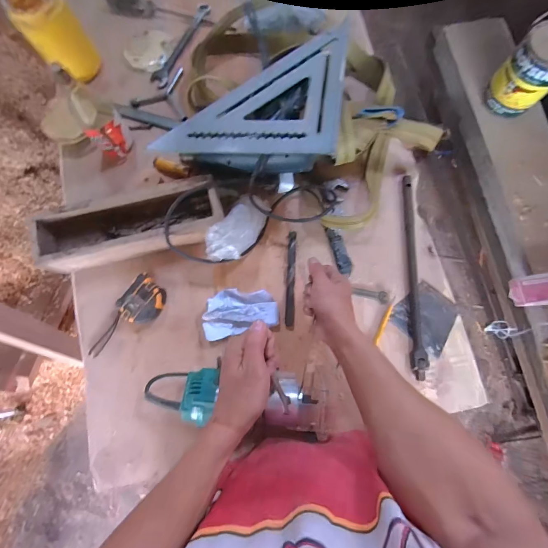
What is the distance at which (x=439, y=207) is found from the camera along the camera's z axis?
1414 millimetres

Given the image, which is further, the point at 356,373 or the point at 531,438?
the point at 531,438

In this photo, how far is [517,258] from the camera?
987 millimetres

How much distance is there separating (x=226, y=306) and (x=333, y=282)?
0.195 metres

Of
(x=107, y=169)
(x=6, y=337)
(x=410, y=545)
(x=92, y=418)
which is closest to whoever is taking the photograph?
(x=410, y=545)

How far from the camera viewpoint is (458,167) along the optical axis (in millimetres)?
1318

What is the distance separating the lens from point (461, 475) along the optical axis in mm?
280

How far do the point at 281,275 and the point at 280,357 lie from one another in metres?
0.147

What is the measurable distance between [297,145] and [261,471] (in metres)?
0.435

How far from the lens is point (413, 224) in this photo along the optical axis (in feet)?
1.906

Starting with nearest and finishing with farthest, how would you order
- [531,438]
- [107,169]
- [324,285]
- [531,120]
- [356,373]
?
[356,373] → [324,285] → [107,169] → [531,120] → [531,438]

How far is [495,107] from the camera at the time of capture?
107.3 centimetres

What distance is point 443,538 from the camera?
27.4 centimetres

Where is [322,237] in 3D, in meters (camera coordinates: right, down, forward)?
(0.090, -0.067, 0.588)

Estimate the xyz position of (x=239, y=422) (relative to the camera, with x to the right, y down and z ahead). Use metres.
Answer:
(-0.036, 0.153, 0.325)

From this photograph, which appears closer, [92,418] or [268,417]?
[268,417]

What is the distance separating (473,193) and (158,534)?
1468mm

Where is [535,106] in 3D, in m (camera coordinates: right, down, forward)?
(0.883, -0.563, 1.065)

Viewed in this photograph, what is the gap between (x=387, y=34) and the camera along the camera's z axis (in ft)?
5.241

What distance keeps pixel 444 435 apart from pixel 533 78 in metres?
1.132

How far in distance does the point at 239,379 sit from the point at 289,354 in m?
0.235

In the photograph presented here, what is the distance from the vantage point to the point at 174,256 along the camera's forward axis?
1.930ft
